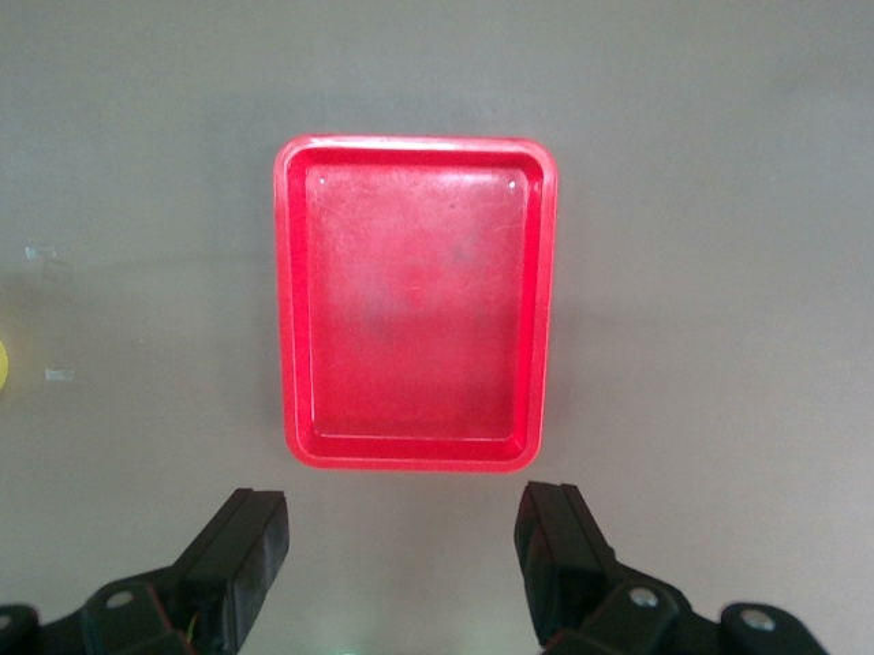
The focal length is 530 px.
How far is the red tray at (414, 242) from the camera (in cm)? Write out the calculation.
Real size ≈ 33.0 cm
Edges: (410, 468), (416, 138)
Apparent size = sqrt((416 - 410)^2 + (468 - 138)^2) = 330 px
Depth = focal length * real size / apparent size = 530 * 33.0 / 330 = 53.0 cm
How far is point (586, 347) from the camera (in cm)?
55.4
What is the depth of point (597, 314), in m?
0.546
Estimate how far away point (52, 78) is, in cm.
50.4
